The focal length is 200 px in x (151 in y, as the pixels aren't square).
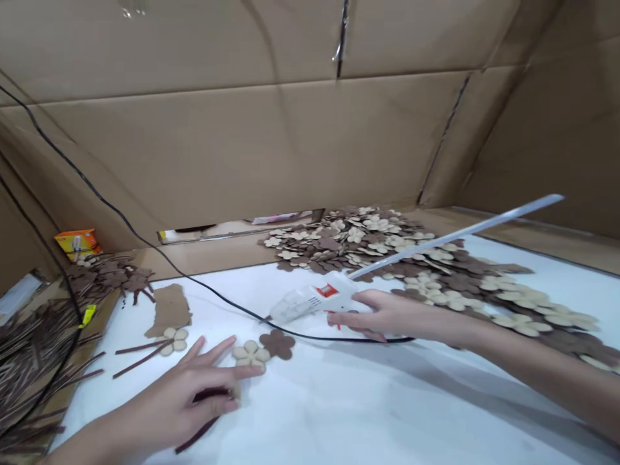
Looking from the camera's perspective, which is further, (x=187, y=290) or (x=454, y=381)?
(x=187, y=290)

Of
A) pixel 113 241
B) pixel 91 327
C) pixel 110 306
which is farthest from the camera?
pixel 113 241

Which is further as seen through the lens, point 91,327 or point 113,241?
point 113,241

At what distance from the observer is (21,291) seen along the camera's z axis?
24.2cm

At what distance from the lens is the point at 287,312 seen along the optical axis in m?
0.26

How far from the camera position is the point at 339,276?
256mm

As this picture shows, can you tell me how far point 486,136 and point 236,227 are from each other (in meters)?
0.75

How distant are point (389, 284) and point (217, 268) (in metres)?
0.33

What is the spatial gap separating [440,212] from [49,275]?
3.734ft

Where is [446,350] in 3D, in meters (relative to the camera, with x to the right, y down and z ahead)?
(0.146, 0.185, 0.318)

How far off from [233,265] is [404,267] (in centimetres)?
32.3

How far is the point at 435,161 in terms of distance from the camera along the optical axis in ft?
2.39

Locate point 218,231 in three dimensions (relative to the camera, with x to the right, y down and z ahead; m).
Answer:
(-0.281, -0.003, 0.587)

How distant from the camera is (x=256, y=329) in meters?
0.29

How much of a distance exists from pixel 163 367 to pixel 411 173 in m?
0.81

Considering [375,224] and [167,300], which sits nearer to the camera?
[167,300]

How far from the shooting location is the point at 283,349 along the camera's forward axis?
0.878ft

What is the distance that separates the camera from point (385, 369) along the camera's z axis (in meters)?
0.28

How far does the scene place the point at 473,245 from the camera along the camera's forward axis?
1.953ft

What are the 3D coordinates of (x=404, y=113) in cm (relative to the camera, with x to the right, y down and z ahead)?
(20.1, -37.5, 59.9)

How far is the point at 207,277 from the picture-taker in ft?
1.27

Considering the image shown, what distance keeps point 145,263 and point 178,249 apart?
0.326 feet

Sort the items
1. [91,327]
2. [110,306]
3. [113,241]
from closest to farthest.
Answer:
[91,327] < [110,306] < [113,241]
